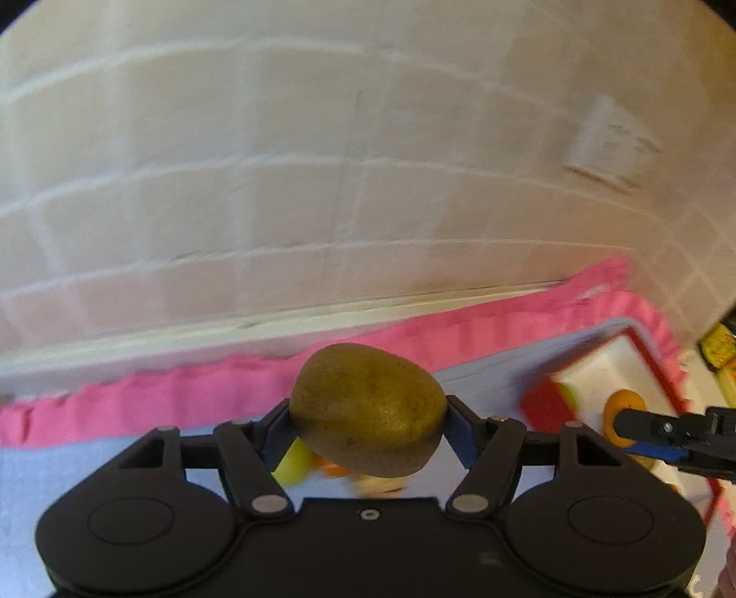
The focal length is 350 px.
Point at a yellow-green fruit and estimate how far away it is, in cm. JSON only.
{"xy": [364, 407], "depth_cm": 11.5}
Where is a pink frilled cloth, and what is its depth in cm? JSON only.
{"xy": [238, 387], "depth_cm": 27.2}
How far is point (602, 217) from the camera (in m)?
0.36
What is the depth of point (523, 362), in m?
0.37
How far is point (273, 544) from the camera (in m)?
0.05
